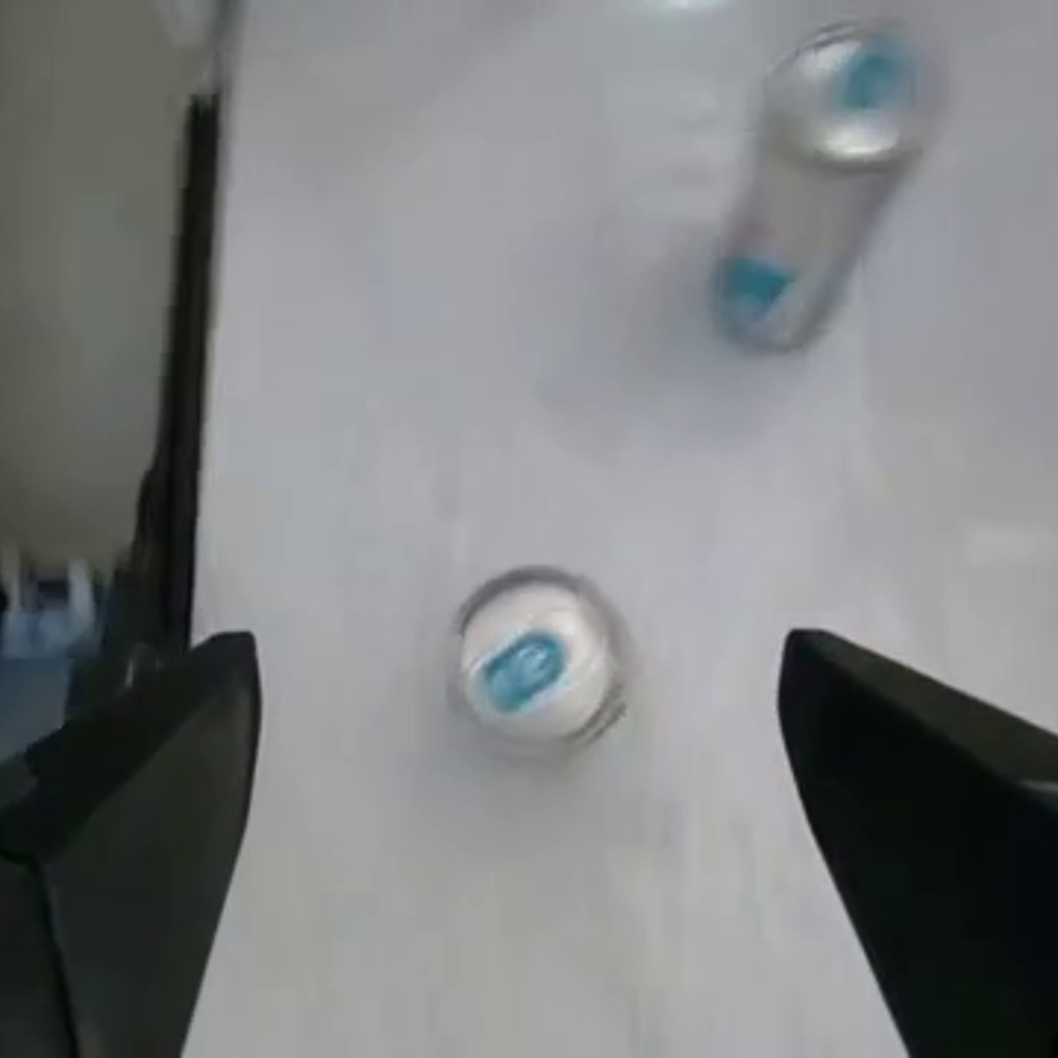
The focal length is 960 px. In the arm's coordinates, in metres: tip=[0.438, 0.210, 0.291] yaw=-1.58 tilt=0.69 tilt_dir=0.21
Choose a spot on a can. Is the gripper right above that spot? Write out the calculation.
Can: at (844, 121)
Going straight down, the gripper lands at: (589, 796)
Offset right in the image ≈ 0.091 m
Offset up in the image ≈ 0.195 m
Image right, in the arm's axes = (cos(yaw), sin(yaw)) = (cos(-1.58), sin(-1.58)) = (-0.009, -1.000)
Image up, in the arm's axes = (-sin(yaw), cos(yaw)) = (1.000, -0.009)
Move = offset right × image right + offset up × image up = 0.091 × (-0.009, -1.000) + 0.195 × (1.000, -0.009) = (0.194, -0.093) m
New position = tip + move = (0.438, 0.210) + (0.194, -0.093) = (0.632, 0.117) m
Length of the move = √(0.194² + (-0.093)²) = 0.215 m
Lined up (within 0.02 m)? 0.215 ≥ 0.02, so no
